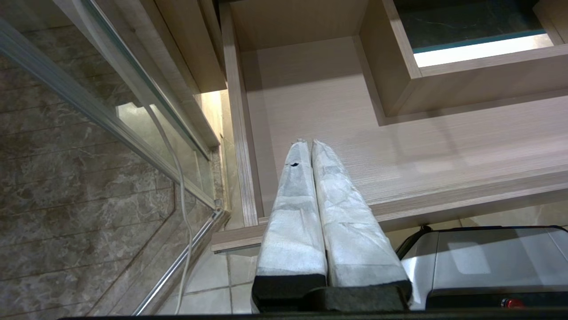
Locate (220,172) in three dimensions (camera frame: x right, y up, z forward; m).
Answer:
(-0.162, -0.024, 0.750)

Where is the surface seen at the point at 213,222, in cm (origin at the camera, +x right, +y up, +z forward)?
(-16.8, -14.2, 69.0)

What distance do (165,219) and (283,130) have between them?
0.40 m

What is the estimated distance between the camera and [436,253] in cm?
44.9

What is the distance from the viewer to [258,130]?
1.765ft

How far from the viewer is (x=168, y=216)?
28.18 inches

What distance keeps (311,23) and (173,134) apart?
0.33 meters

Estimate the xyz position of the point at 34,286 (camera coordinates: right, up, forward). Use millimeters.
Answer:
(-579, -288, 659)

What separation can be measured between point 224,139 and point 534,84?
2.275 feet

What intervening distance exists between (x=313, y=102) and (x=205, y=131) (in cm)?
27.8

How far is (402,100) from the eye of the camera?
1.592 ft

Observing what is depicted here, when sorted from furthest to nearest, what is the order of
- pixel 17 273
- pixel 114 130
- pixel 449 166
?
pixel 17 273
pixel 449 166
pixel 114 130

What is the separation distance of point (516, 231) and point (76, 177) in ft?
3.23

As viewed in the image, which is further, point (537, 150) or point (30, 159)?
point (30, 159)

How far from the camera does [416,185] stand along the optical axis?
0.49 metres

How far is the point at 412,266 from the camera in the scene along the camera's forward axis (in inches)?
17.72

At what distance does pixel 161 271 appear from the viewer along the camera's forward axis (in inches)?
26.06

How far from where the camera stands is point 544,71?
477mm

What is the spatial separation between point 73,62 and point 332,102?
41.2 centimetres

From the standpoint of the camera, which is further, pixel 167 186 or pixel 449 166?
pixel 167 186

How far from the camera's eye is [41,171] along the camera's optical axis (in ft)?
2.50

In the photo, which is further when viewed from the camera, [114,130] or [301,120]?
[301,120]

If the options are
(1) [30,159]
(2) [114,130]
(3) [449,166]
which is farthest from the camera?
(1) [30,159]
